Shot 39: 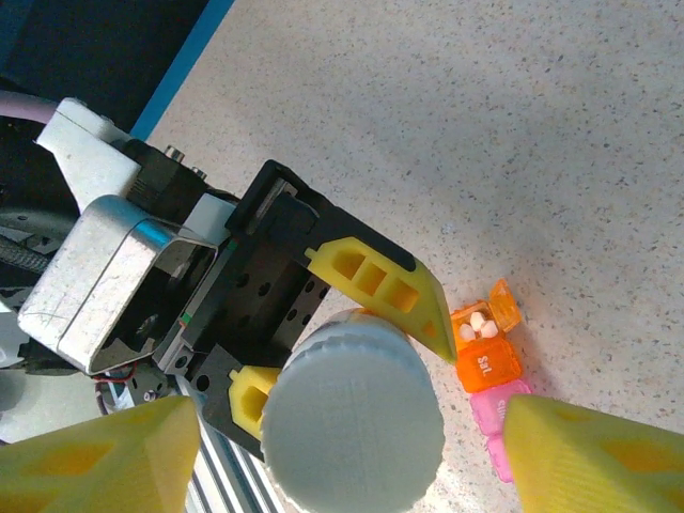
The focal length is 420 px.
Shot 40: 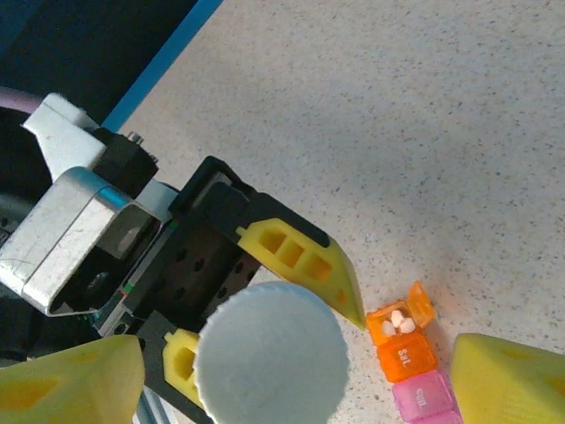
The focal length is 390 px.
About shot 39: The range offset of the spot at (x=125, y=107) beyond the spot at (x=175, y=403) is 0.564 m.
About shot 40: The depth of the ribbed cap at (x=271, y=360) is 0.102 m.
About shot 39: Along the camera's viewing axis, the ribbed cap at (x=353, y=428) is 0.091 m out.
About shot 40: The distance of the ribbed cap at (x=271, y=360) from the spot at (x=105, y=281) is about 0.072 m.
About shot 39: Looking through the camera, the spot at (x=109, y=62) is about 0.595 m away.
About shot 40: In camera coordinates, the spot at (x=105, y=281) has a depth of 0.139 m.
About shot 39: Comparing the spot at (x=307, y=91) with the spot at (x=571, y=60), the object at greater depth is the spot at (x=307, y=91).
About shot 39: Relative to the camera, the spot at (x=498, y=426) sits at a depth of 0.272 m.
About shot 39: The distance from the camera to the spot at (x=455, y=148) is 0.348 m.
